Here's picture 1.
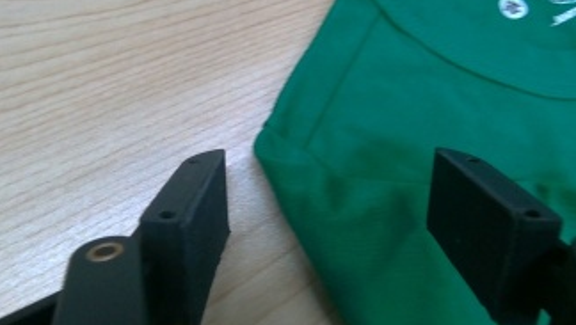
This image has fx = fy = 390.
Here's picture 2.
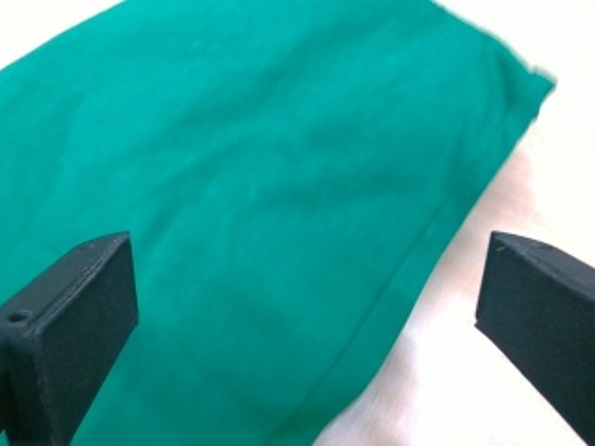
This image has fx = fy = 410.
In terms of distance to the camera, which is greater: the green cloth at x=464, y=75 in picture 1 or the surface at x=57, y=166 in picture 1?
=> The green cloth at x=464, y=75 in picture 1 is farther.
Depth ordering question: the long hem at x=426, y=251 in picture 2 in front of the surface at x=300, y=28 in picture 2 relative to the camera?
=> Yes.
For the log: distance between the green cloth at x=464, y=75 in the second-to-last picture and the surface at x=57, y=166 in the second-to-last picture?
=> Around 12.8 cm.
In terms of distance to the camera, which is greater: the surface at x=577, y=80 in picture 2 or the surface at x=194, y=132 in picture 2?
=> The surface at x=577, y=80 in picture 2 sits farther back.
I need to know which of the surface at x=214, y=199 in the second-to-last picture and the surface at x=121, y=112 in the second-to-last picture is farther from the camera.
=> That would be the surface at x=121, y=112 in the second-to-last picture.
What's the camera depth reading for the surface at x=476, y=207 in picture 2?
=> Approximately 16.3 cm.
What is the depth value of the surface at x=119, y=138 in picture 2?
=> Roughly 16.8 cm from the viewpoint.
